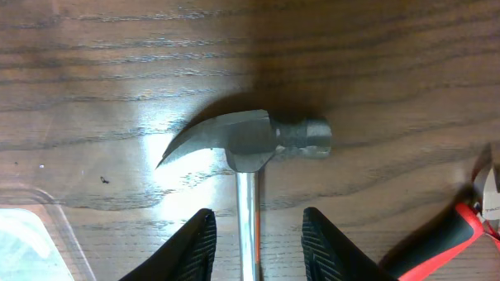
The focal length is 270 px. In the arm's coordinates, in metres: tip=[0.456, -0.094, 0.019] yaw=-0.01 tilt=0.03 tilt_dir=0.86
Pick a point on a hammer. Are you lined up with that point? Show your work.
Hammer: at (254, 137)
Spot straight below the gripper: (253, 189)
Offset right in the picture ≈ 0.001 m
Offset up in the picture ≈ 0.030 m
Picture right, in the arm's axes = (cos(yaw), sin(yaw)) = (cos(-0.01), sin(-0.01)) = (1.000, -0.010)
Picture up, in the arm's axes = (-sin(yaw), cos(yaw)) = (0.010, 1.000)
Move = offset right * picture right + offset up * picture up = 0.001 * (1.000, -0.010) + 0.030 * (0.010, 1.000) = (0.001, 0.030) m
New position = tip + move = (0.456, -0.094) + (0.001, 0.030) = (0.457, -0.064) m
Length of the move = sqrt(0.001^2 + 0.030^2) = 0.030 m
Lined up (within 0.02 m)? 0.030 >= 0.02, so no
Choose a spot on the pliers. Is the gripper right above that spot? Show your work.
Pliers: at (485, 216)
Spot straight below the gripper: (253, 189)
Offset right in the picture ≈ 0.101 m
Offset up in the picture ≈ -0.010 m
Picture right, in the arm's axes = (cos(yaw), sin(yaw)) = (cos(-0.01), sin(-0.01)) = (1.000, -0.010)
Picture up, in the arm's axes = (-sin(yaw), cos(yaw)) = (0.010, 1.000)
Move = offset right * picture right + offset up * picture up = 0.101 * (1.000, -0.010) + (-0.010) * (0.010, 1.000) = (0.101, -0.011) m
New position = tip + move = (0.456, -0.094) + (0.101, -0.011) = (0.557, -0.105) m
Length of the move = sqrt(0.101^2 + (-0.011)^2) = 0.102 m
Lined up (within 0.02 m)? 0.102 >= 0.02, so no
